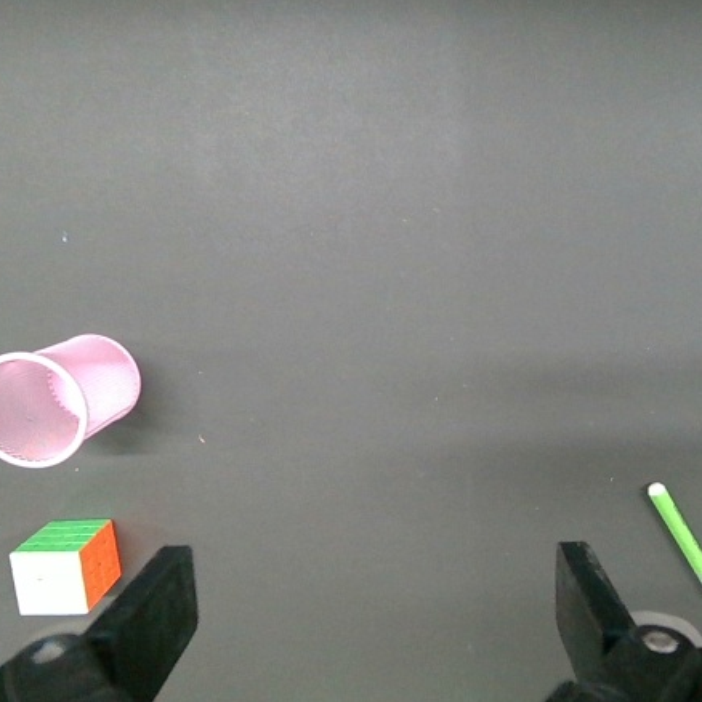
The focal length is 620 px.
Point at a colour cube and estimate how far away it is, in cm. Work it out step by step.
Location: (64, 566)
Edge pixels: (60, 522), (72, 614)
Size in pixels = √((72 - 60)² + (614 - 522)²) = 93 px
True size ≈ 8.5 cm
Distance = focal length · true size / size in pixels = 620 · 8.5 / 93 = 56.7 cm
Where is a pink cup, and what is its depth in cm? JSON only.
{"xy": [52, 403], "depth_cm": 53.5}
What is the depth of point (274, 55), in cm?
49.2
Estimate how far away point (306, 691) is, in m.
0.62
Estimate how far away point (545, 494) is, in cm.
56.5
